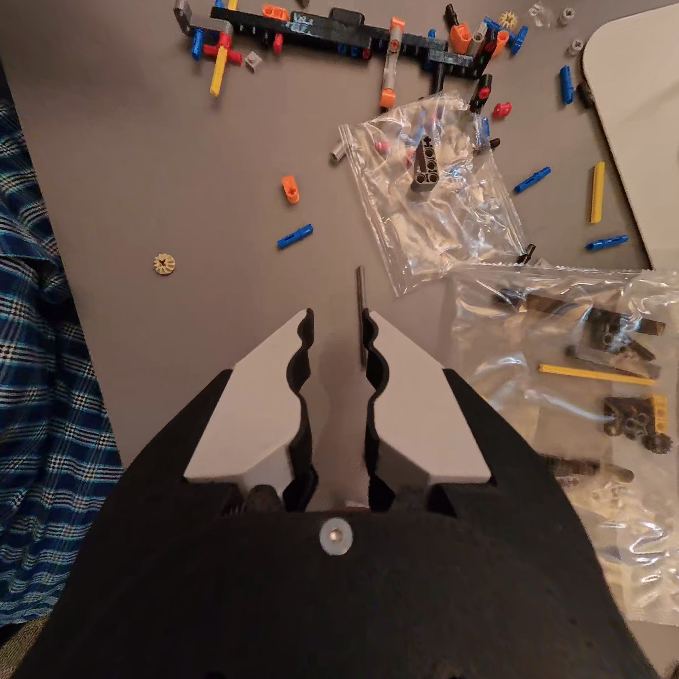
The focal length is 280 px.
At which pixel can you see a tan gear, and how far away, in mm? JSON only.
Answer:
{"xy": [164, 263], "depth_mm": 178}

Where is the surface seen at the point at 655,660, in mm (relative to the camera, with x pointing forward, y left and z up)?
(172, -191, -194)

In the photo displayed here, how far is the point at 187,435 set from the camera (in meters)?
0.071

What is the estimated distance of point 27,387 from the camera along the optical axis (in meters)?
0.150

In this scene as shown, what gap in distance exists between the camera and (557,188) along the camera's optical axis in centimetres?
18.7

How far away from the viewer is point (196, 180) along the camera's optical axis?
182 millimetres

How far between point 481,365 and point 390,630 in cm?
16.4

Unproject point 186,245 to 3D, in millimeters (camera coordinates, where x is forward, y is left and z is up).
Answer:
(179, 96, 59)

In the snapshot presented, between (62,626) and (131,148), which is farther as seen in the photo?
(131,148)

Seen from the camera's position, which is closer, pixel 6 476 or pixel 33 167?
pixel 6 476

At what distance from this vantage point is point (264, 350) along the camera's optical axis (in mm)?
101

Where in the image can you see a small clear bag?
(433, 191)

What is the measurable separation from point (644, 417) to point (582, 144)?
181 millimetres

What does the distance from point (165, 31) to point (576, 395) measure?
0.353m

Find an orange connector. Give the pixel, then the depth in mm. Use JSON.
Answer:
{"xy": [290, 189], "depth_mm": 177}

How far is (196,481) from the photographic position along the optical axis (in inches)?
2.43

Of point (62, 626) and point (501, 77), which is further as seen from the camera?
point (501, 77)

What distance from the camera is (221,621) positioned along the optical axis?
0.040 metres

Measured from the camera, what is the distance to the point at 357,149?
18.3cm

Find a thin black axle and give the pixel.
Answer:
(360, 305)

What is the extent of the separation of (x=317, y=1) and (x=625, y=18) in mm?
205

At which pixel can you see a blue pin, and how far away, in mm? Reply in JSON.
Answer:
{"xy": [295, 237], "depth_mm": 176}
